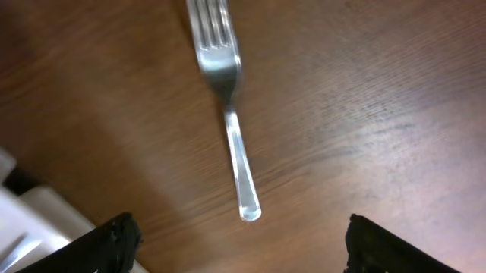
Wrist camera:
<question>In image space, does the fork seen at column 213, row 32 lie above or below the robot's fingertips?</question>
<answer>The fork seen at column 213, row 32 appears above the robot's fingertips in the image.</answer>
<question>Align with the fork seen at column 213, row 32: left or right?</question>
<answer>Going by the photo, left.</answer>
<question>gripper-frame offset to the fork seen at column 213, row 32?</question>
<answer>It's 1.8 centimetres left, 6.5 centimetres up and 10.2 centimetres forward.</answer>
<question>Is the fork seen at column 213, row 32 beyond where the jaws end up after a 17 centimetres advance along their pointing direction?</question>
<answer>No.</answer>
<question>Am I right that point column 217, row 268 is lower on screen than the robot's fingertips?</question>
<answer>Yes.</answer>
